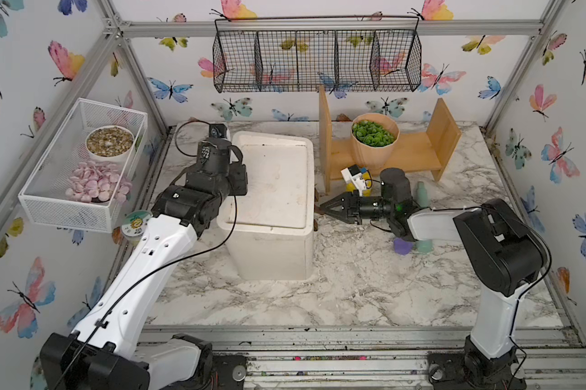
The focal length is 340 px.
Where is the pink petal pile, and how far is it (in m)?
(90, 180), 0.636 m
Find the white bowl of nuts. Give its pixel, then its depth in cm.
(107, 143), 73.6 cm
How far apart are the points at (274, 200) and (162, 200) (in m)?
0.283
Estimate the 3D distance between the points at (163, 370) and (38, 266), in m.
0.397
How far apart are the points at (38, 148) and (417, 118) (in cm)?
110.5
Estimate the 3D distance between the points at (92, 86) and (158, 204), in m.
0.488
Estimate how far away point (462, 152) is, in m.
1.161
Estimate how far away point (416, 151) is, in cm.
105.8
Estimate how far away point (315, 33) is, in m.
0.952
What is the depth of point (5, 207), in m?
0.571
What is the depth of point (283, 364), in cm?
76.8
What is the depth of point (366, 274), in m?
0.898
